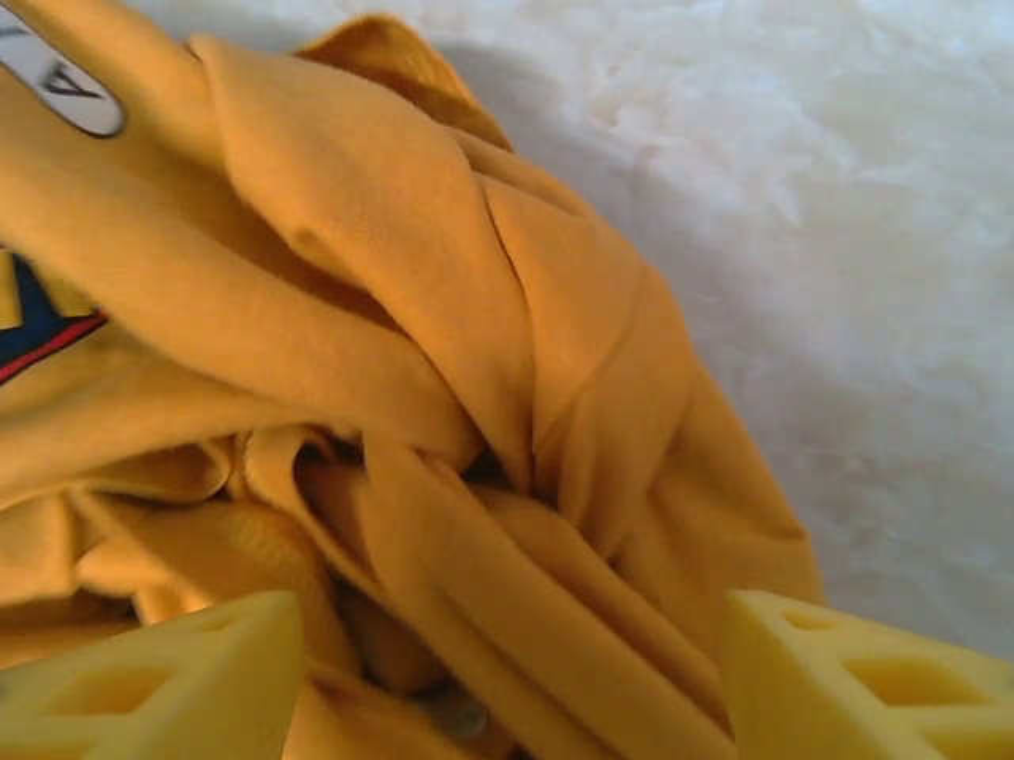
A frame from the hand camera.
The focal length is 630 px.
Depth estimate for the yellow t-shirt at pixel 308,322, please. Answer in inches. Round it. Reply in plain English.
Its depth is about 4 inches.
